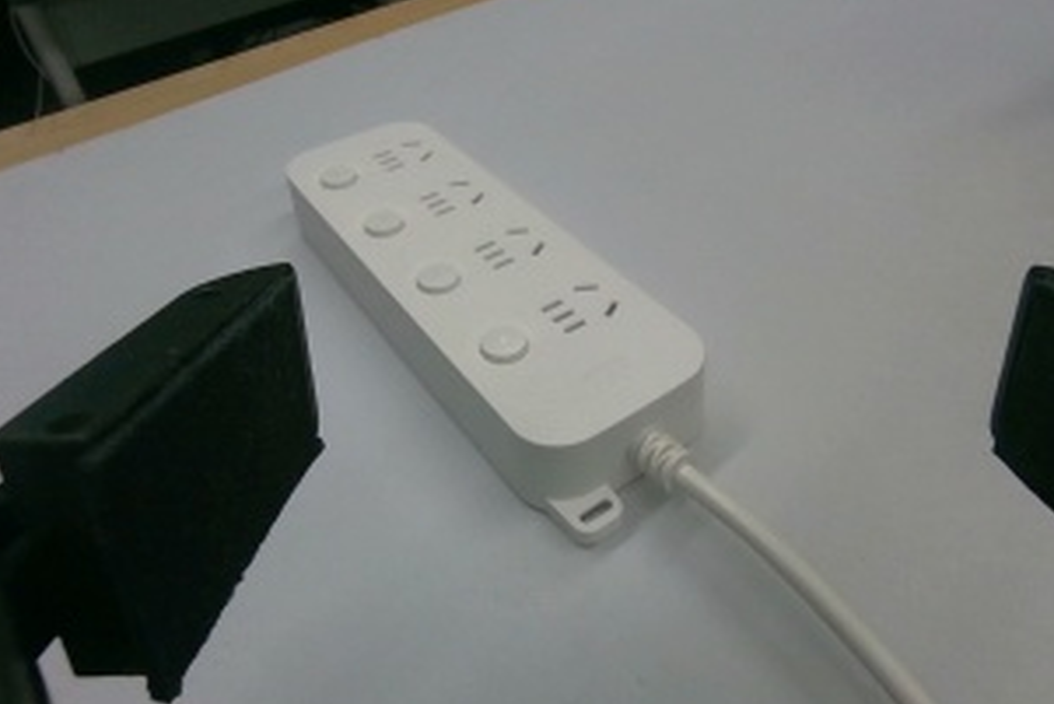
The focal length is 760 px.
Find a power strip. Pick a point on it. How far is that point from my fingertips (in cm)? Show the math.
Where the fingertips would meet: pixel (666, 346), depth: about 11.2 cm
Power strip: pixel (555, 359), depth: about 23.3 cm
Ahead = object depth - fingertip depth = 23.3 - 11.2 = 12.1 cm
Right of the fingertips: about -2.3 cm
Down from the fingertips: about 0.6 cm
Distance = sqrt(ahead^2 + right^2 + down^2) = sqrt(12.1^2 + (-2.3)^2 + 0.6^2) = 12.3 cm
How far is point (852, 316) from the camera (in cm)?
29.0
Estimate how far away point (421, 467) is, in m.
0.241
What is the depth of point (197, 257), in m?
0.330
